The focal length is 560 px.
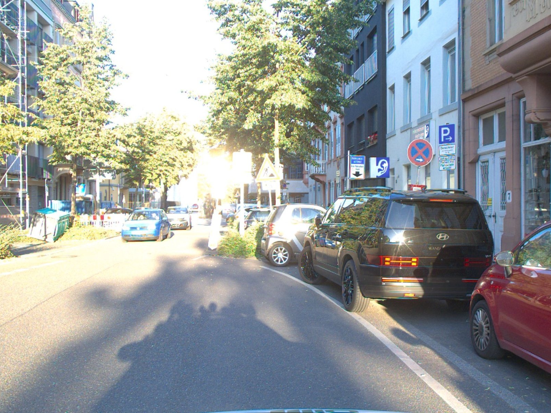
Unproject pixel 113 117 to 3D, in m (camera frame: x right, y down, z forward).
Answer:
(-7.97, -4.18, 27.46)

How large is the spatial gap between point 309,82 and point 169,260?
24.9 ft

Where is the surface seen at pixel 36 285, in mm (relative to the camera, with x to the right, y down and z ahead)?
(-4560, 1437, 10691)

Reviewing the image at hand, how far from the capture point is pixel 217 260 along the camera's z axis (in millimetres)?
15414

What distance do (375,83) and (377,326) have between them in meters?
20.3

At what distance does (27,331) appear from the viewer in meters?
6.77

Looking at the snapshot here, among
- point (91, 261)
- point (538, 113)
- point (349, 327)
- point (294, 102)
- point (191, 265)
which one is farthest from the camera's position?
point (294, 102)

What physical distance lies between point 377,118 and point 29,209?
1948 cm

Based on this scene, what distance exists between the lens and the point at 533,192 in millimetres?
13166

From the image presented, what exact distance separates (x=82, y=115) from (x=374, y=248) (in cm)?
2431

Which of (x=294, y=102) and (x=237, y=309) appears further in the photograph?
(x=294, y=102)

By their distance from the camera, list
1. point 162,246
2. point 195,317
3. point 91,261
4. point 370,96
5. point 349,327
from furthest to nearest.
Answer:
1. point 370,96
2. point 162,246
3. point 91,261
4. point 195,317
5. point 349,327

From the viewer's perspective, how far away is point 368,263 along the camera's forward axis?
7.47 meters

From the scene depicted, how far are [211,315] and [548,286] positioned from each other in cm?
452

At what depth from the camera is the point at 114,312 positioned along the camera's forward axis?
783 cm

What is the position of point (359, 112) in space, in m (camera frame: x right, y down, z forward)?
(4.40, -4.69, 28.91)

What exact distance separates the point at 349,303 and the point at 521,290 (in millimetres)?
3324

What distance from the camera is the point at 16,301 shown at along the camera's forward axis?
888 cm

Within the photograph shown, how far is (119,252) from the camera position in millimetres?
18757

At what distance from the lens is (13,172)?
32.0 meters

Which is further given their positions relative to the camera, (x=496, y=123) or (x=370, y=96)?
(x=370, y=96)

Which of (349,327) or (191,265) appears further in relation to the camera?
(191,265)

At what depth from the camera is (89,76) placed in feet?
90.3
